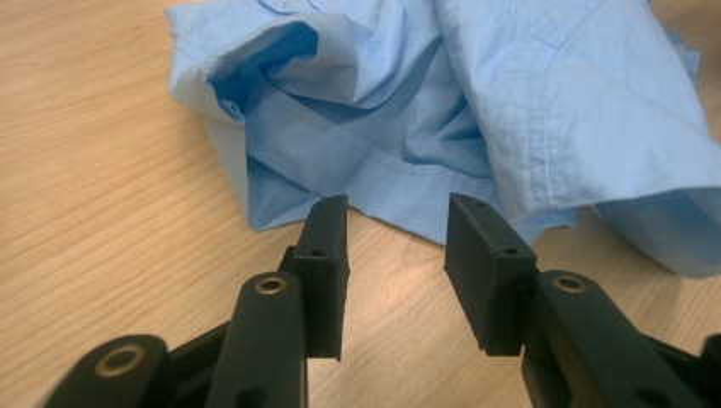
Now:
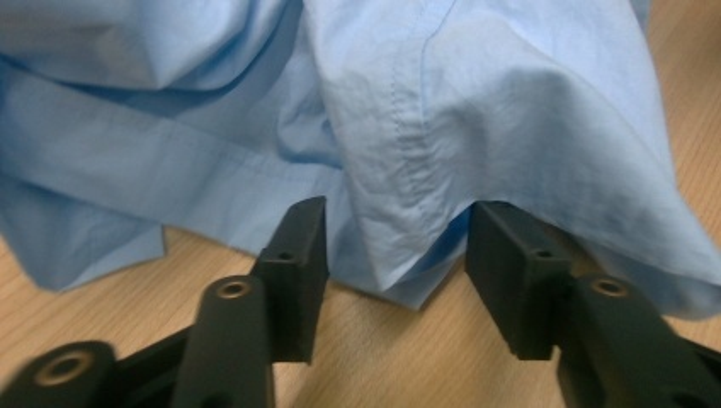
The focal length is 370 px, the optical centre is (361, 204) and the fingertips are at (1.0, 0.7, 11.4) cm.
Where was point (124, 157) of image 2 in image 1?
[308, 147]
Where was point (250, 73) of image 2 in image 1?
[389, 101]
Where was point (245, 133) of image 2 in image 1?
[381, 141]
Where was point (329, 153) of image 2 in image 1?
[444, 158]
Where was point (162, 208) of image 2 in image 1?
[322, 185]
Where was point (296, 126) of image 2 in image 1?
[419, 139]
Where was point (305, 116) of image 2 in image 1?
[425, 133]
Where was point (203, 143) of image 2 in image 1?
[355, 144]
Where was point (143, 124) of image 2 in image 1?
[324, 127]
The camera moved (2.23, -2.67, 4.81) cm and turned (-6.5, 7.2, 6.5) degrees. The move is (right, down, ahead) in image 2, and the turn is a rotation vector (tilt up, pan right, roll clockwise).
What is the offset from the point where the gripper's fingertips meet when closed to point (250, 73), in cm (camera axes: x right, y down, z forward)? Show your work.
In image 1: (389, 101)
Lens distortion: small
Corrected for the turn = (389, 101) rotated by (6.5, -7.2, -6.5) degrees = (328, 54)
Parallax in x = 328 - 250 = 78 px
Pixels from centre = 328 - 361 = -33 px
Depth = (focal length × move right - pixels from centre × move ahead) / parallax = (370 × 2.23 - (-33) × 4.81) / 78 = (825.1 - (-158.73)) / 78 = 983.83 / 78 = 12.6 cm
Right of the camera = (x - centre x) × depth / focal length = (250 - 361) × 12.6 / 370 = -3.8 cm
Down from the camera = (y - centre y) × depth / focal length = (73 - 204) × 12.6 / 370 = -4.5 cm
Offset = (right, down, depth) - fingertips = (-3.8, -4.5, 12.6) - (1.0, 0.7, 11.4) = (-4.8, -5.2, 1.2) cm
Between the fingers? no
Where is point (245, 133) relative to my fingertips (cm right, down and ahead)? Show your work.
In image 1: (381, 141)
Lens distortion: small
Corrected for the turn = (381, 141) rotated by (6.5, -7.2, -6.5) degrees = (324, 97)
Parallax in x = 324 - 245 = 79 px
Pixels from centre = 324 - 361 = -37 px
Depth = (focal length × move right - pixels from centre × move ahead) / parallax = (370 × 2.23 - (-37) × 4.81) / 79 = (825.1 - (-177.97)) / 79 = 1003.07 / 79 = 12.7 cm
Right of the camera = (x - centre x) × depth / focal length = (245 - 361) × 12.7 / 370 = -4.0 cm
Down from the camera = (y - centre y) × depth / focal length = (133 - 204) × 12.7 / 370 = -2.4 cm
Offset = (right, down, depth) - fingertips = (-4.0, -2.4, 12.7) - (1.0, 0.7, 11.4) = (-5.0, -3.1, 1.3) cm
Between the fingers? no
